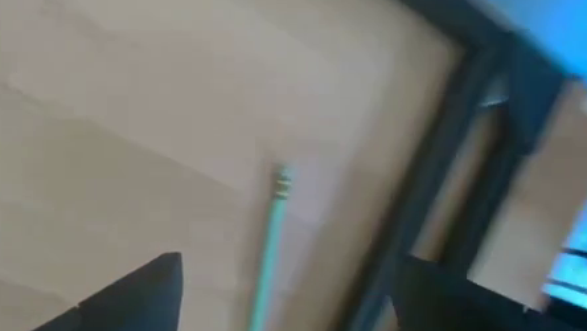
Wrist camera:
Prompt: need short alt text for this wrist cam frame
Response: Blurry wrist-cam view of a green pencil on a wooden surface

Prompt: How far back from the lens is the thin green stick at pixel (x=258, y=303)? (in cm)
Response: 26.1 centimeters

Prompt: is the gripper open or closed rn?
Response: open

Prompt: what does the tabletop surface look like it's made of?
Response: light wood or wood laminate

